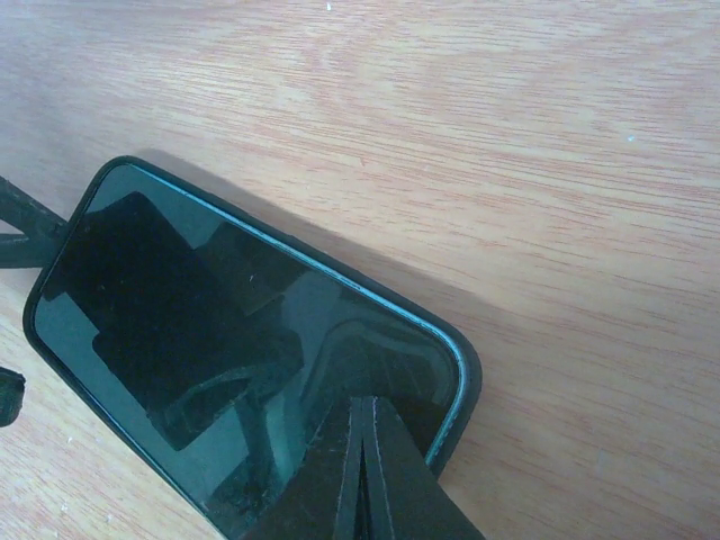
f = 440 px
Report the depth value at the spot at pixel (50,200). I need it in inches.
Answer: 7.2 in
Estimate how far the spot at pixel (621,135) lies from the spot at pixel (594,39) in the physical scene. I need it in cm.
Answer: 2.9 cm
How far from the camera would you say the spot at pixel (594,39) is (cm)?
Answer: 11.7 cm
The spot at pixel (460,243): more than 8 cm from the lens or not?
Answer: yes
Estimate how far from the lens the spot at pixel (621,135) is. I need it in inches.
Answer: 4.3 in
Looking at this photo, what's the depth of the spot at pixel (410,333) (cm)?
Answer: 10.1 cm
